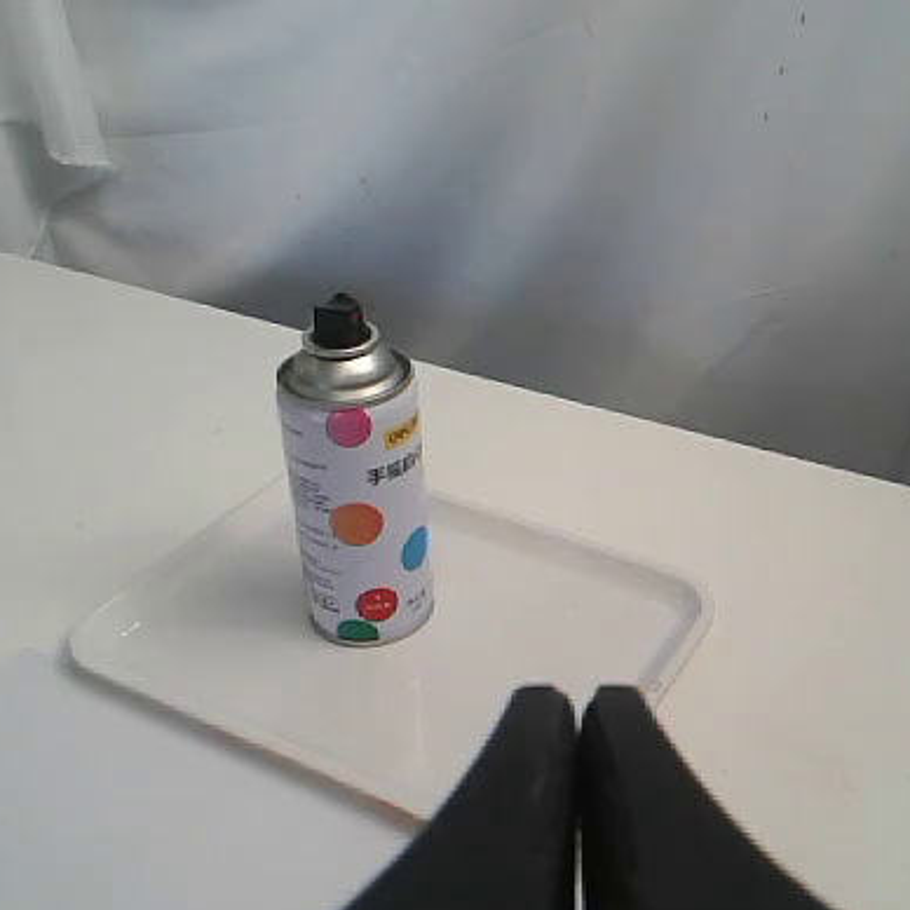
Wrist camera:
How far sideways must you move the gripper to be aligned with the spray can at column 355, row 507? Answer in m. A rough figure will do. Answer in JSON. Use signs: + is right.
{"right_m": -0.08}
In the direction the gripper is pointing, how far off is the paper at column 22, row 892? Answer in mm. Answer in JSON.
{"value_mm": 256}
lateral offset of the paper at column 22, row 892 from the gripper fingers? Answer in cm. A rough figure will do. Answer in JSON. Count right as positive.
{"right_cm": -20}
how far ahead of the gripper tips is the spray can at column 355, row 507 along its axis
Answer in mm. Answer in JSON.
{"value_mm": 358}
